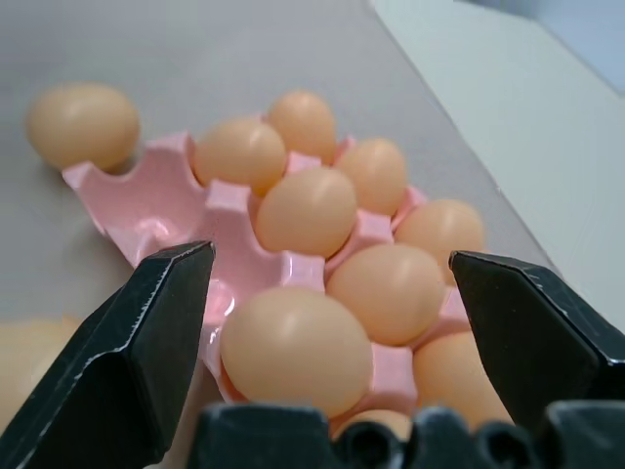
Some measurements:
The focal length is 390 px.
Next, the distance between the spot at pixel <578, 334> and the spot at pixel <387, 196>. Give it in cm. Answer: 13.3 cm
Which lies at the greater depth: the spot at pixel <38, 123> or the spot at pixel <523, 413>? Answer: the spot at pixel <38, 123>
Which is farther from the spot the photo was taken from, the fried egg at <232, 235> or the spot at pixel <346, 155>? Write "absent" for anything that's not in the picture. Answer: absent
